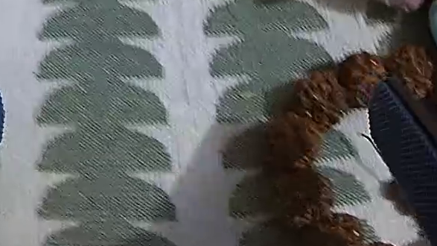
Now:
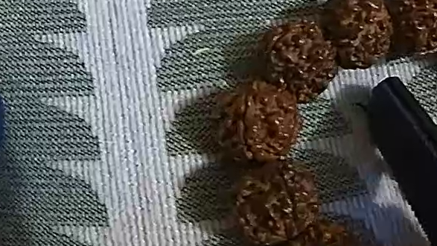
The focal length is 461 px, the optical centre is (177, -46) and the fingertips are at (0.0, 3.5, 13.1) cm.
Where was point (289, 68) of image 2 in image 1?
[314, 105]
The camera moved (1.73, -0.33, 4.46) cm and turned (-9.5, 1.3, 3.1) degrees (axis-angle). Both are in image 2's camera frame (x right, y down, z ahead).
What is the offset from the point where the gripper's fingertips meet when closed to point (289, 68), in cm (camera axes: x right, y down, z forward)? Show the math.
In image 1: (314, 105)
Lens distortion: too large to triangulate
Estimated depth ≈ 9.8 cm
Right of the camera = (x - centre x) * depth / focal length = (289 - 177) * 9.8 / 461 = 2.4 cm
Down from the camera = (y - centre y) * depth / focal length = (68 - (-46)) * 9.8 / 461 = 2.4 cm
Offset = (right, down, depth) - fingertips = (2.4, 2.4, 9.8) - (0.0, 3.5, 13.1) = (2.4, -1.1, -3.3) cm
Would the fingertips close on that exact spot? maybe
